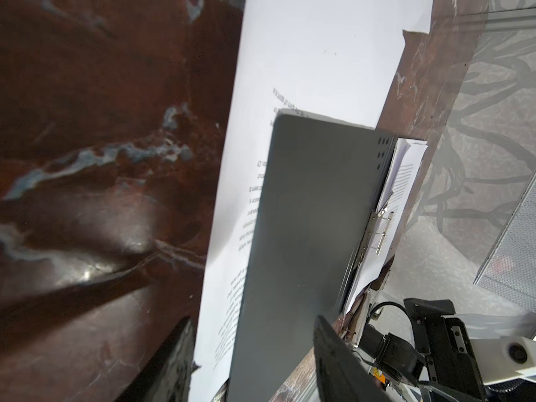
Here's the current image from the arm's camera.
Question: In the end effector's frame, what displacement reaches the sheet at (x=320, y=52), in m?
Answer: right by 0.040, up by 0.100 and forward by 0.086

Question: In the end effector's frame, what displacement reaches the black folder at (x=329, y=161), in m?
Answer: right by 0.062, up by 0.034 and forward by 0.110

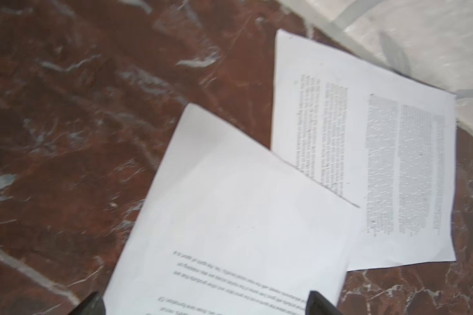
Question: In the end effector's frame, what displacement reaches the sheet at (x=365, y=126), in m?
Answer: right by 0.174, up by 0.031 and forward by 0.169

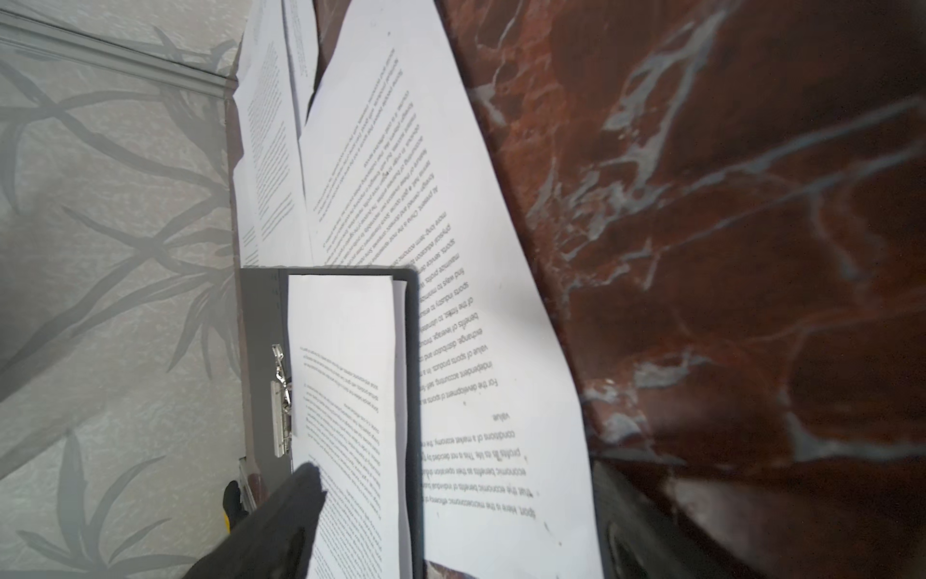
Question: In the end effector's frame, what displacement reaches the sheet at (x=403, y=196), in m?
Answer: left by 0.023, up by 0.053 and forward by 0.110

